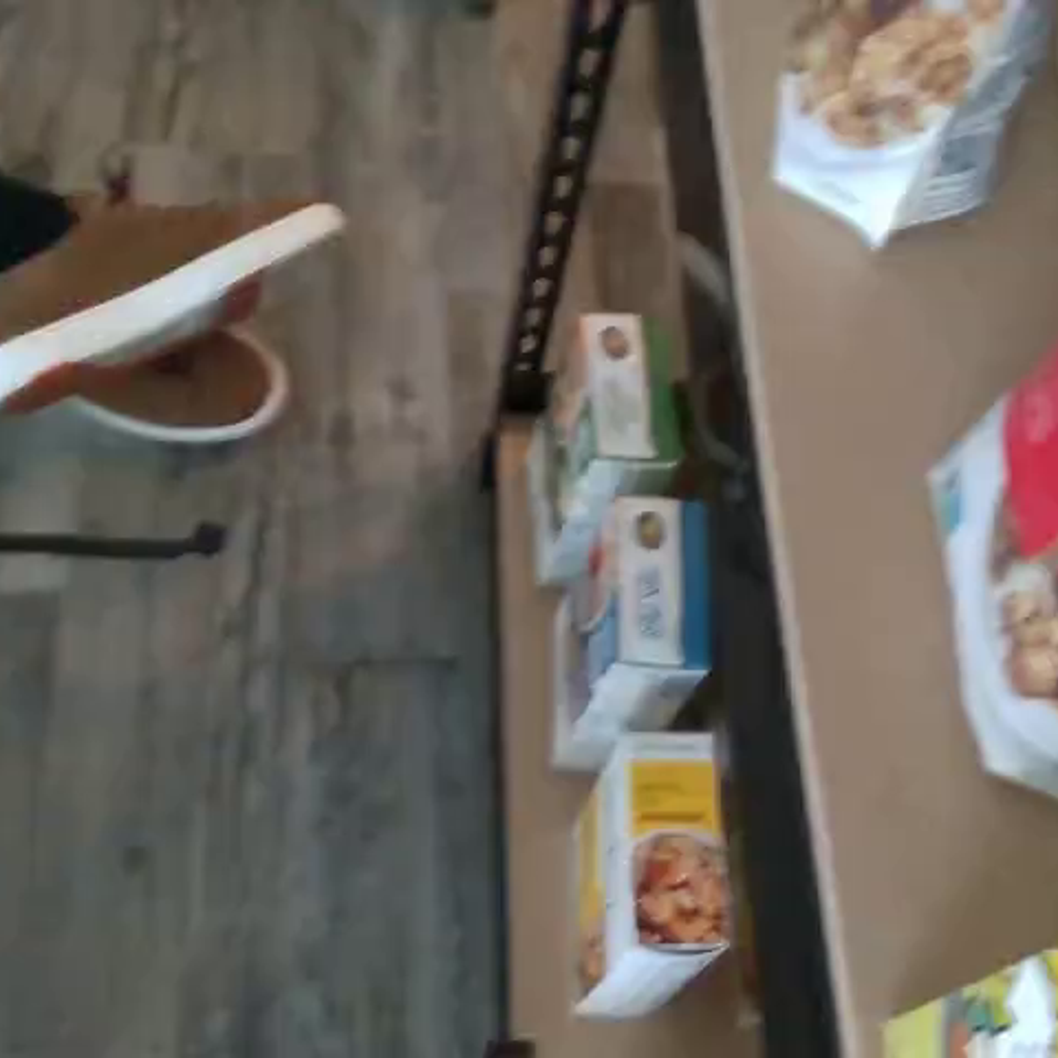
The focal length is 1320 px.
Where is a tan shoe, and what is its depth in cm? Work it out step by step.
Location: (142, 281)
Endpoints: (112, 205), (176, 343)
Apparent size = √((176 - 112)² + (343 - 205)²) = 152 px
True size ≈ 11.7 cm
Depth = focal length · true size / apparent size = 1320 · 11.7 / 152 = 101.6 cm
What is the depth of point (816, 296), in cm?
43.1
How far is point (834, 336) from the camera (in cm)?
42.3
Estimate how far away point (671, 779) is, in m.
0.83
